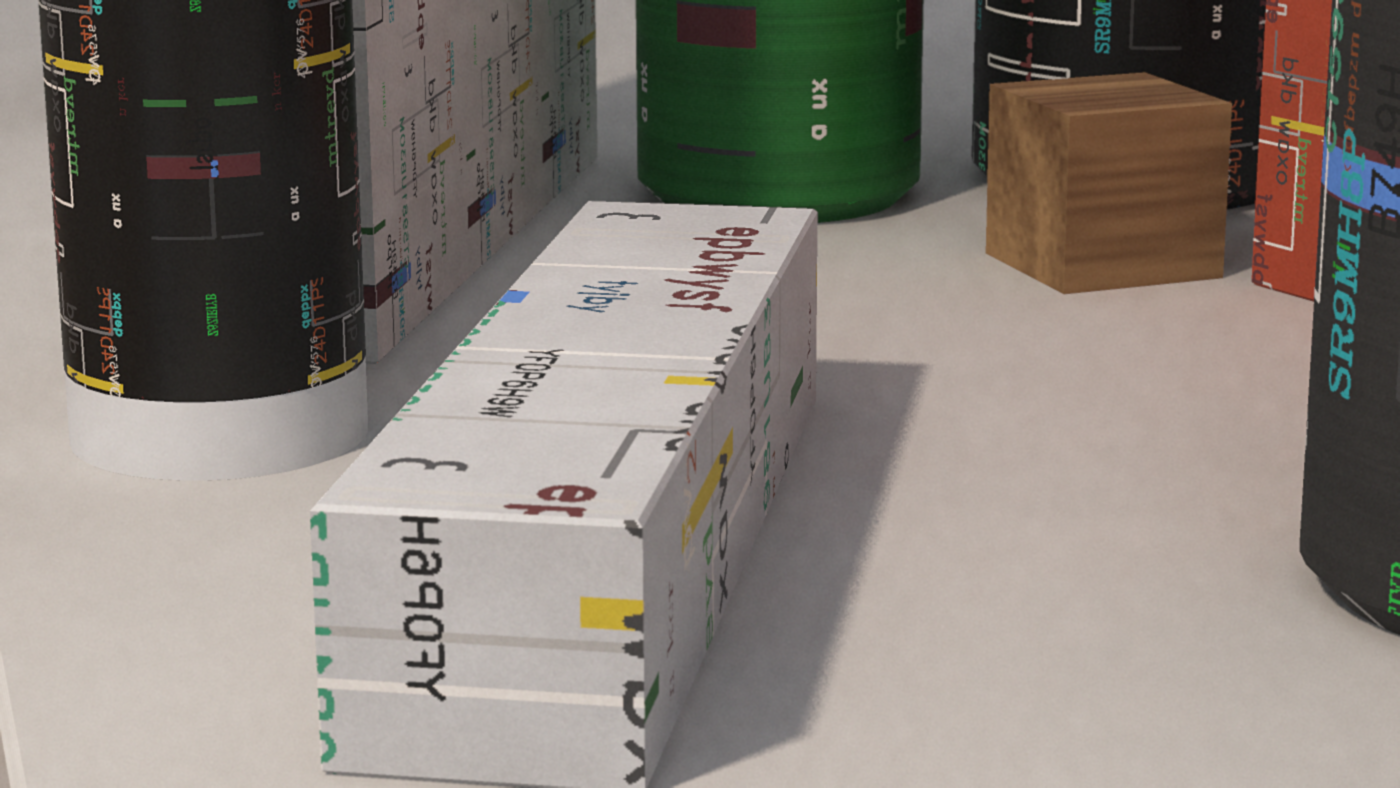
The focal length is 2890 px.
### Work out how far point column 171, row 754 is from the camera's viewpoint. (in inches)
16.3

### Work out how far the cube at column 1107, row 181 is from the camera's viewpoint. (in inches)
25.7

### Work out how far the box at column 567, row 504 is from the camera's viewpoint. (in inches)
15.5

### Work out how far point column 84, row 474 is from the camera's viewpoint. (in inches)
21.1

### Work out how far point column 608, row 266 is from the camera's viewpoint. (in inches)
20.5

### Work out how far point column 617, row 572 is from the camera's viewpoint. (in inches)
15.4

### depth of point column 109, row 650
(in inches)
17.8

